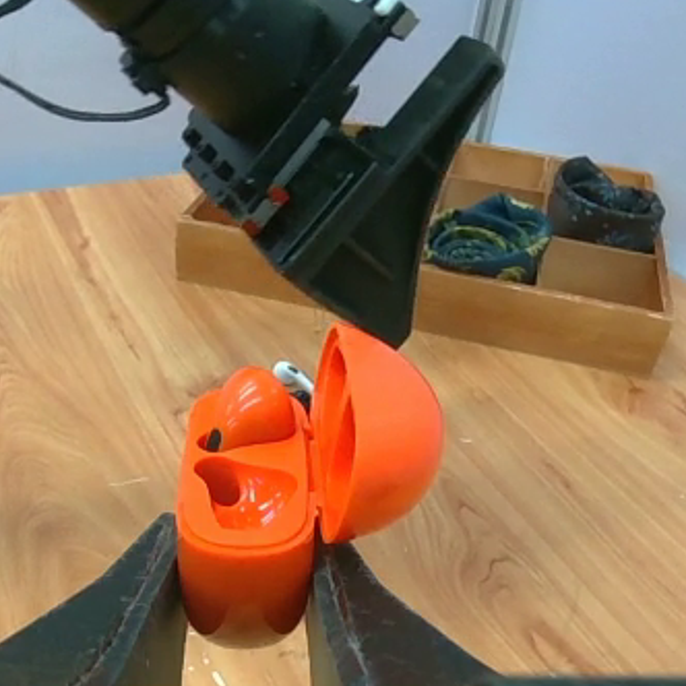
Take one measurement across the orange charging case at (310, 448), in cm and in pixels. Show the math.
Actual span ~ 4.7 cm
Opposite edges: (181, 580), (401, 356)
Span in pixels = sqrt((401 - 181)**2 + (580 - 356)**2) = 314 px
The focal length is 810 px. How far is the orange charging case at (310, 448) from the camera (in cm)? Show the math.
Distance = focal length * actual span / span in pixels = 810 * 4.7 / 314 = 12.1 cm
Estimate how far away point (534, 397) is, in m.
0.52
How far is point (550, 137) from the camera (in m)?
0.81
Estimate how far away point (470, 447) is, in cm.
47.9
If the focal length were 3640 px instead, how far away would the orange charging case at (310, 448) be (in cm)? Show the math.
Distance = focal length * actual span / span in pixels = 3640 * 4.7 / 314 = 54.5 cm
